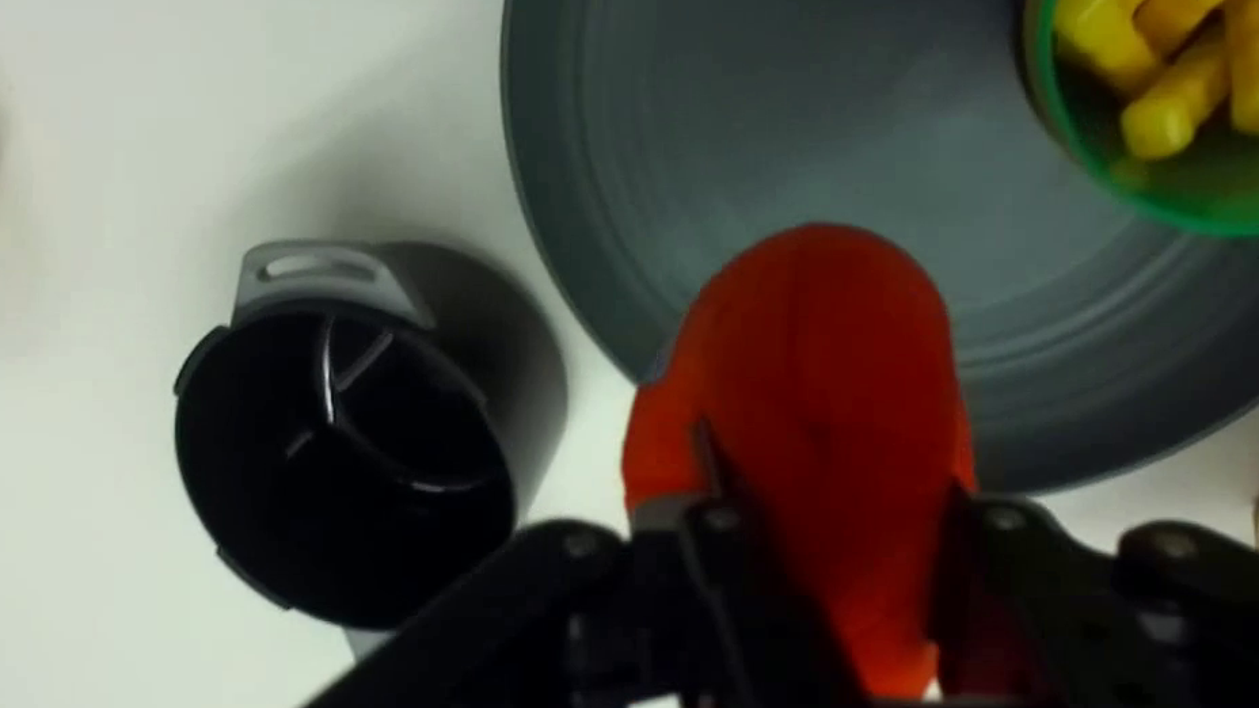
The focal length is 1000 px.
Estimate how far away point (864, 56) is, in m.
0.299
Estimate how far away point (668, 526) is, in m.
0.134
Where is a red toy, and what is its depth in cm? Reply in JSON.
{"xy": [809, 370], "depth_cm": 14.6}
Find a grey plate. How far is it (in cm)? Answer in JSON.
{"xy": [760, 18], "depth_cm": 30.0}
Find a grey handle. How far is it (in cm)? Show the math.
Pixel: (291, 269)
Edges: (241, 277), (407, 287)
Size in pixels = sqrt((407 - 241)^2 + (287 - 277)^2) = 166 px
Physical size ≈ 5.0 cm
Depth = focal length * physical size / size in pixels = 1000 * 5.0 / 166 = 30.1 cm
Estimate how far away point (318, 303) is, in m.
0.282
